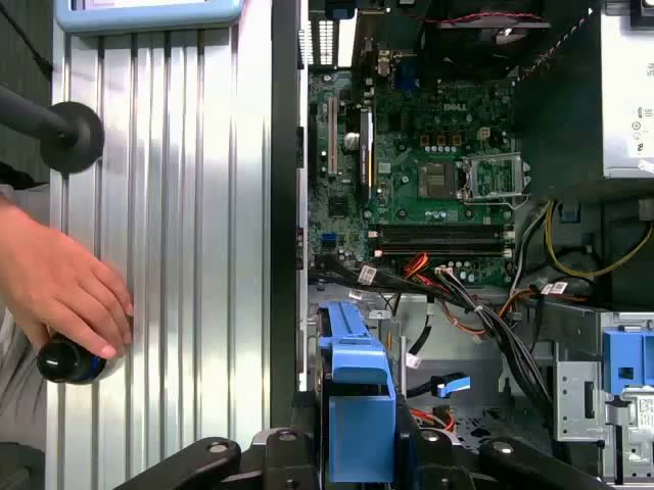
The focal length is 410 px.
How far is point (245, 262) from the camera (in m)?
0.467
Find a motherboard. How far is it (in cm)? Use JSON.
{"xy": [414, 163], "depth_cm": 45.5}
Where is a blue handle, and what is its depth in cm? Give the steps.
Location: (169, 20)
Endpoints: (55, 17), (238, 17)
Apparent span = 238 - 55 = 183 px
Physical span ≈ 20.6 cm
Depth = focal length * physical span / apparent span = 410 * 20.6 / 183 = 46.2 cm
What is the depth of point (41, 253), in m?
0.426
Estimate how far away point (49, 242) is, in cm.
43.8
